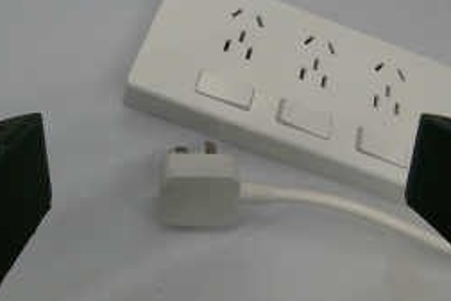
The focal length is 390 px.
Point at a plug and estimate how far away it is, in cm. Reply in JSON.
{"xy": [201, 183], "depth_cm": 17.0}
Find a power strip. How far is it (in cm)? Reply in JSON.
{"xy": [262, 76], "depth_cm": 20.8}
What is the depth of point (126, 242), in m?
0.19
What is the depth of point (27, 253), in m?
0.18
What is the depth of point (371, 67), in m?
0.22
